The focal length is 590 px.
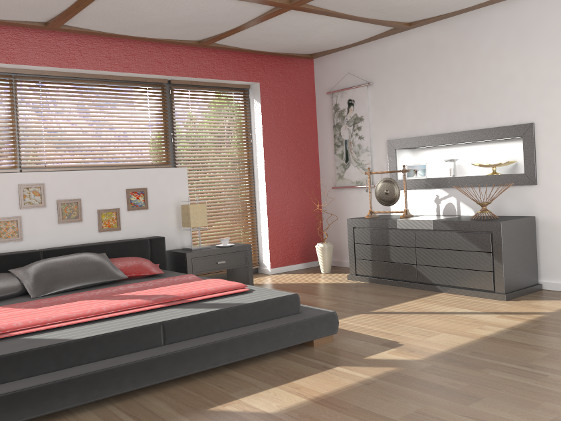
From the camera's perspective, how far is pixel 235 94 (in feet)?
21.0

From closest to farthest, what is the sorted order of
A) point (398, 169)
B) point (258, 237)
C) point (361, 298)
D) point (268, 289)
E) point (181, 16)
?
1. point (268, 289)
2. point (181, 16)
3. point (361, 298)
4. point (398, 169)
5. point (258, 237)

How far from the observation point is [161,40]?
212 inches

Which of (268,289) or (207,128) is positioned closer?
(268,289)

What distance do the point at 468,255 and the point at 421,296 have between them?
0.50 meters

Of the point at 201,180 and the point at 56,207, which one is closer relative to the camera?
the point at 56,207

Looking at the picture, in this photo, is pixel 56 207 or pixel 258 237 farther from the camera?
pixel 258 237

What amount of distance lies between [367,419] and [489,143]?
12.0 feet

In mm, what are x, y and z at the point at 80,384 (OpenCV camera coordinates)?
(-896, 781, 2692)

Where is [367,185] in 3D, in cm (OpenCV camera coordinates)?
(94, -27, 630)

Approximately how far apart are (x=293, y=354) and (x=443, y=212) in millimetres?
2714

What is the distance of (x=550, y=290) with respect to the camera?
474 centimetres

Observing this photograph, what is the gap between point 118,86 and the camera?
18.5 ft

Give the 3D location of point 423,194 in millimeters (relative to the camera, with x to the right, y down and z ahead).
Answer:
(1403, -156, 5735)

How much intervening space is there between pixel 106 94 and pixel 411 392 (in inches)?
161

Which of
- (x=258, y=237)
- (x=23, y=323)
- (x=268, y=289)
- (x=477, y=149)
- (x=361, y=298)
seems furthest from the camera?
(x=258, y=237)

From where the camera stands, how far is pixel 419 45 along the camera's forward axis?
564 centimetres

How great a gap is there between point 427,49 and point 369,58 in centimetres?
76

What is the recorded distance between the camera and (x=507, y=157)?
5259 millimetres

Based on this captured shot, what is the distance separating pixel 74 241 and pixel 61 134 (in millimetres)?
995

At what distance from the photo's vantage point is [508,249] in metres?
4.52

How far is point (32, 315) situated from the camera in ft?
10.6

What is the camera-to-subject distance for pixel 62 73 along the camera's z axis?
17.4ft
